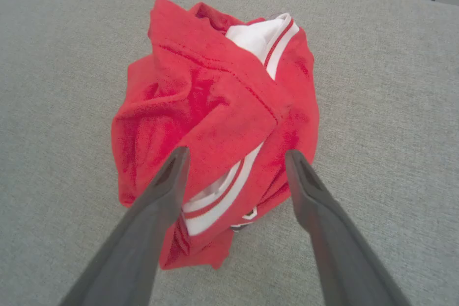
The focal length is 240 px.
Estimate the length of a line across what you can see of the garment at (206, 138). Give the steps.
Real size ≈ 12.2 cm
Edges: (112, 127), (314, 152)
Size in pixels = √((314 − 112)² + (152 − 127)²) = 204 px
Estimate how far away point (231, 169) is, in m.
0.126
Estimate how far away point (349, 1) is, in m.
0.267
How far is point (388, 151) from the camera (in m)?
0.175
